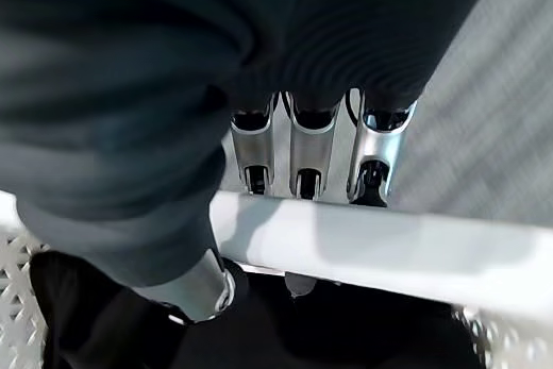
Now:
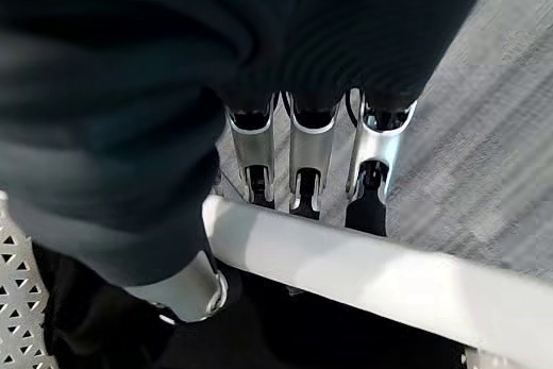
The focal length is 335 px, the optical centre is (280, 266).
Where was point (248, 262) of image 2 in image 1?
moved
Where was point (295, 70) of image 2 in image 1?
on the gripper
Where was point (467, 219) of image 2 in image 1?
hidden
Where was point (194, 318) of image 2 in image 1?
on the gripper
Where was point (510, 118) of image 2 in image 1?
hidden
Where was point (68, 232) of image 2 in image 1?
on the gripper
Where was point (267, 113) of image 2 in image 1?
on the gripper
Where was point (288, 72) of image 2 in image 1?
on the gripper
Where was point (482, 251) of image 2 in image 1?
hidden
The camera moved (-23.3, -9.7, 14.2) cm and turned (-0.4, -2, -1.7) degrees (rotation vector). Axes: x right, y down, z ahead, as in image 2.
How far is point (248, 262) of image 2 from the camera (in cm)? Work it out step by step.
Same point in image 1: it moved, so can't triangulate
Depth ≈ 9.5 cm
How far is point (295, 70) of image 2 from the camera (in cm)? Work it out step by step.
Same point in image 1: it moves with the camera, so can't triangulate
Depth ≈ 6.7 cm
